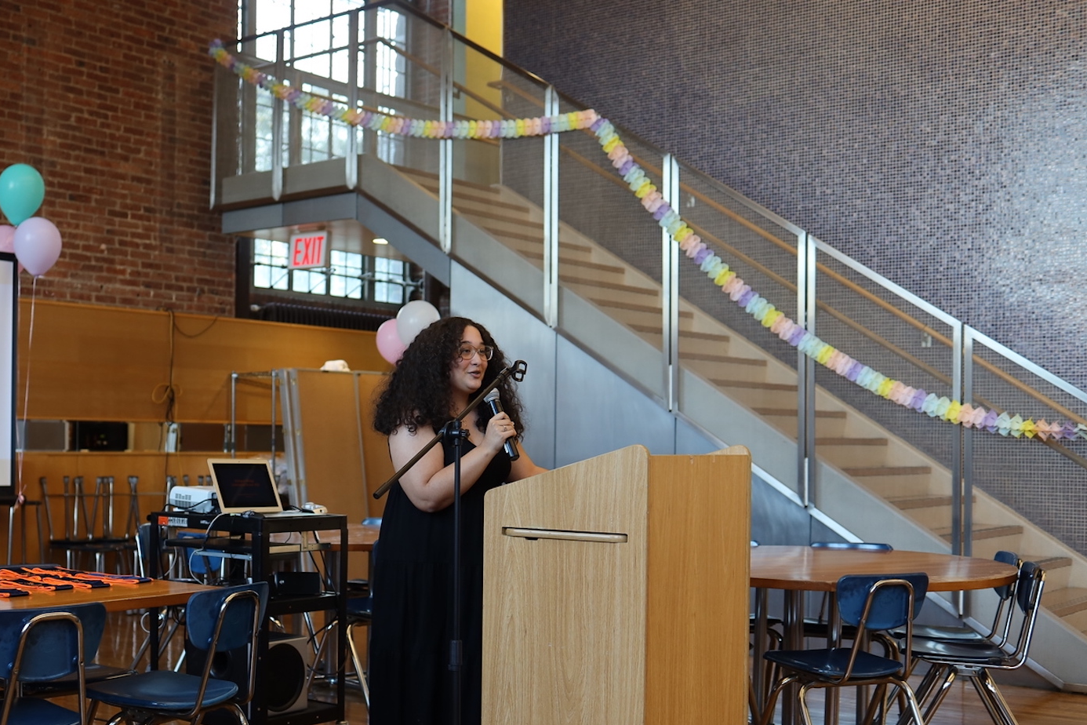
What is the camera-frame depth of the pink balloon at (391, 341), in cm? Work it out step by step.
Opposite edges: (382, 323), (397, 361)
Real size across the line of sight ~ 30.9 cm
Size in the image = sqrt((397 - 382)**2 + (361 - 323)**2) = 41 px
Focal length ~ 1250 px
Depth = focal length * real size / size in the image = 1250 * 30.9 / 41 = 942.1 cm
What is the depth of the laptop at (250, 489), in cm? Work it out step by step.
Opposite edges: (209, 460), (283, 509)
Real size across the line of sight ~ 37.4 cm
Size in the image = sqrt((283 - 209)**2 + (509 - 460)**2) = 89 px
Depth = focal length * real size / size in the image = 1250 * 37.4 / 89 = 525.3 cm
